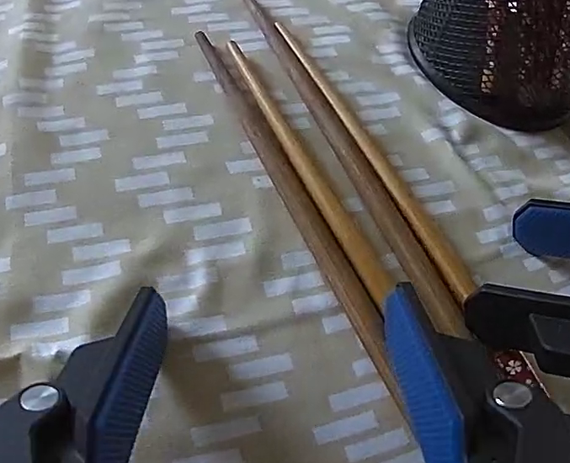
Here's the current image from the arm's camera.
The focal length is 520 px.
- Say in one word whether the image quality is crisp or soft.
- Soft
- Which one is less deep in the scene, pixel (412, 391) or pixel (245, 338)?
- pixel (412, 391)
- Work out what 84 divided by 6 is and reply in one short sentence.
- 84 divided by 6 is 14.
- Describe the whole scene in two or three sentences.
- Several slender wooden sticks that look like chopsticks lie side by side on a beige cloth patterned with pale dashes. A dark mesh container stands in the upper right corner. Black and blue gripper fingers reach in from the bottom, and another black and blue object shows at the right edge.
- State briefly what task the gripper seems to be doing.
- Picking up or arranging chopsticks
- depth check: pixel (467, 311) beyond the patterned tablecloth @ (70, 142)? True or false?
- false
